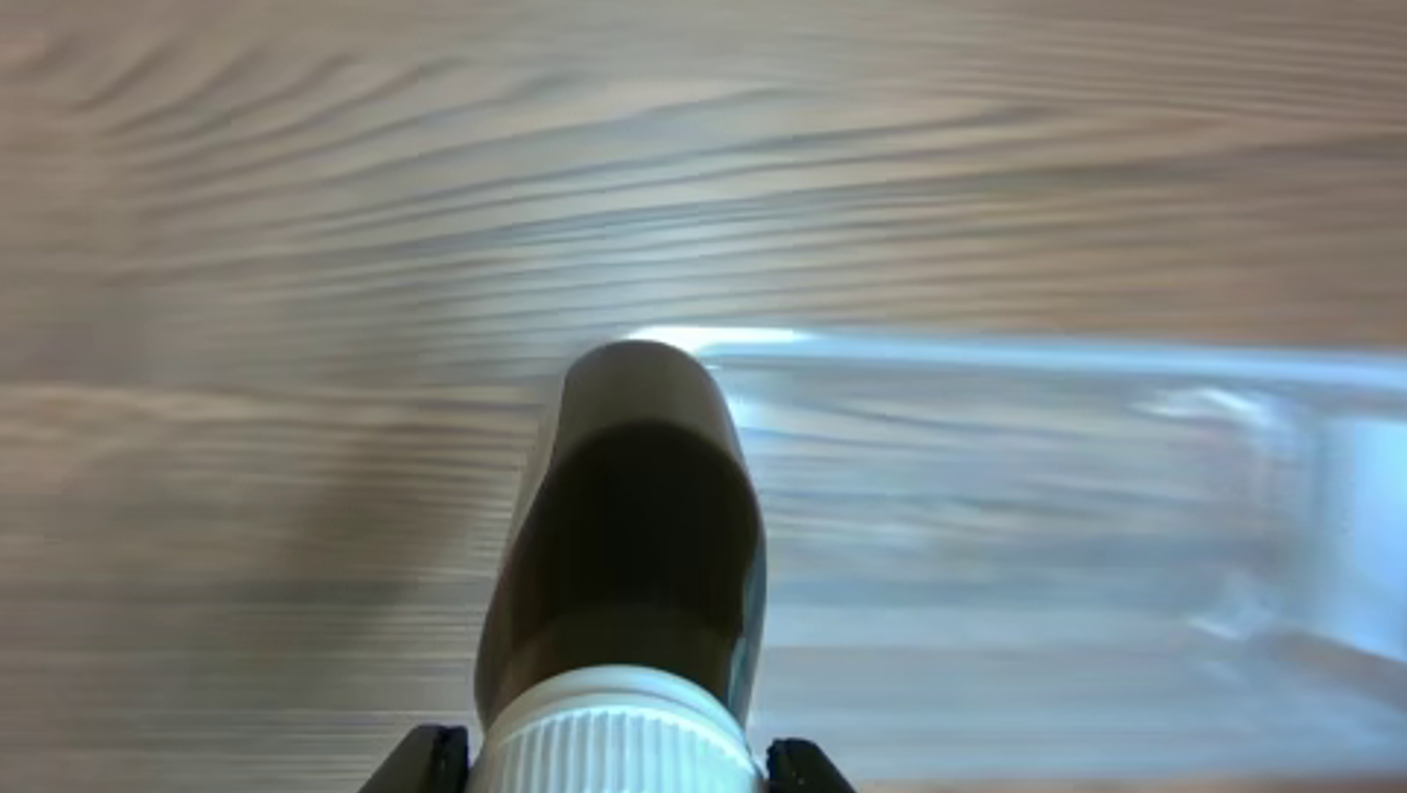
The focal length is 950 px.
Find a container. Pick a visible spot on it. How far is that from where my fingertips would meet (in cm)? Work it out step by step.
Where the fingertips would meet: pixel (601, 779), depth ≈ 9.5 cm
Container: pixel (1153, 560), depth ≈ 40.2 cm
Forward = object depth − fingertip depth = 40.2 − 9.5 = 30.7 cm
Right of the fingertips ≈ 23.2 cm
Down from the fingertips ≈ 1.6 cm
Straight-line distance = √(forward² + right² + down²) = √(30.7² + 23.2² + 1.6²) = 38.5 cm
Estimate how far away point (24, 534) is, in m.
0.337
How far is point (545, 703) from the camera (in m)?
0.086
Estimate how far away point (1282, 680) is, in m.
0.417
